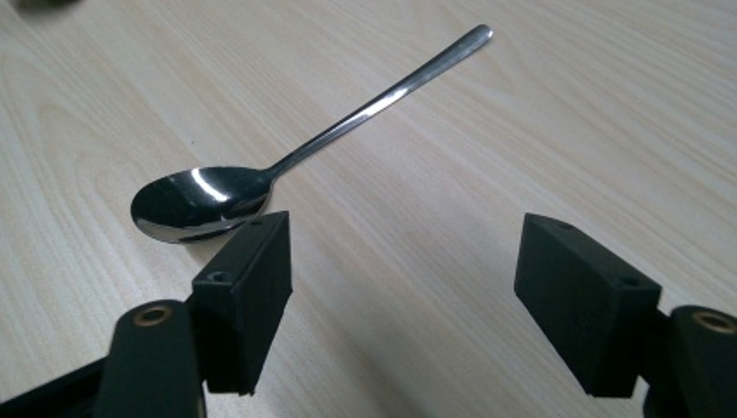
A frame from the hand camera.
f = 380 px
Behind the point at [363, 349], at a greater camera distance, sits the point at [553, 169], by 0.030 meters.
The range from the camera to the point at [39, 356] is 0.131 meters.
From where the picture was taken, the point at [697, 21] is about 0.201 meters away.
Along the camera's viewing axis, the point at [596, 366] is 0.072 meters out.
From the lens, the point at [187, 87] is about 0.181 meters away.
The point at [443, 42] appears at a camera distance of 0.194 meters.
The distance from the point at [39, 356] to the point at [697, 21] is 0.335 meters.
